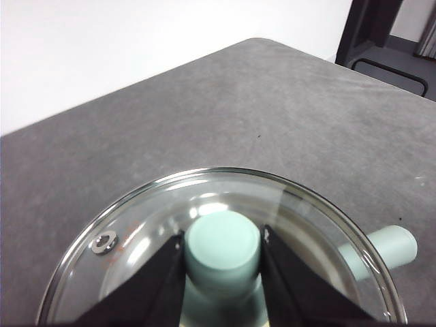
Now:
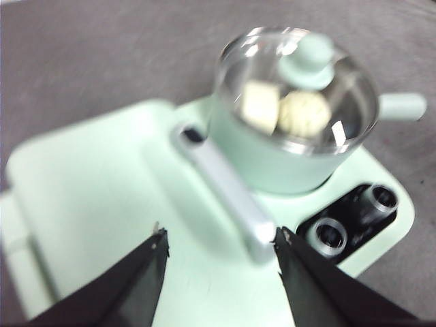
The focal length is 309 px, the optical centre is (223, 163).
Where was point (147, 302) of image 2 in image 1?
on the gripper
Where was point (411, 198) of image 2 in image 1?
out of view
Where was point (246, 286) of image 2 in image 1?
out of view
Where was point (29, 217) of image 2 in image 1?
out of view
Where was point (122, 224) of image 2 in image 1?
out of view
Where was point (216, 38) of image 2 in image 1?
[143, 172]
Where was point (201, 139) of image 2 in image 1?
out of view
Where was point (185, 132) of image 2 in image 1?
out of view
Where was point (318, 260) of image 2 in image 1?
on the gripper
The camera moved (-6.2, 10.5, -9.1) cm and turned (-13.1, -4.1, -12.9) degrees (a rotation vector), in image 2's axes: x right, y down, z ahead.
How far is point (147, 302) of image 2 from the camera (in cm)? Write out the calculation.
Same point in image 1: it moves with the camera, so can't triangulate
Estimated depth ~ 9.9 cm
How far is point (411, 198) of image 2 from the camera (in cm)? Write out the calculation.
Same point in image 1: out of view, so can't triangulate
Estimated depth ~ 42.4 cm
